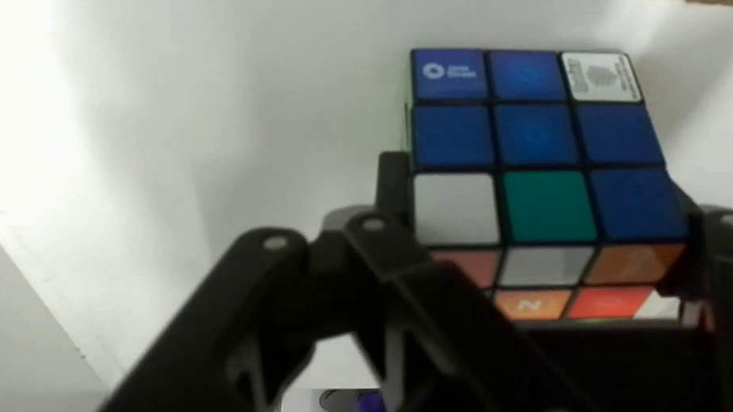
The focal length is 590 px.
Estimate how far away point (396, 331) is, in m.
0.101
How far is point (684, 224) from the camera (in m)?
0.128
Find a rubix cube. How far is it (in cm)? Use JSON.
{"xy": [549, 212], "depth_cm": 12.9}
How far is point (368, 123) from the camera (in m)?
0.167
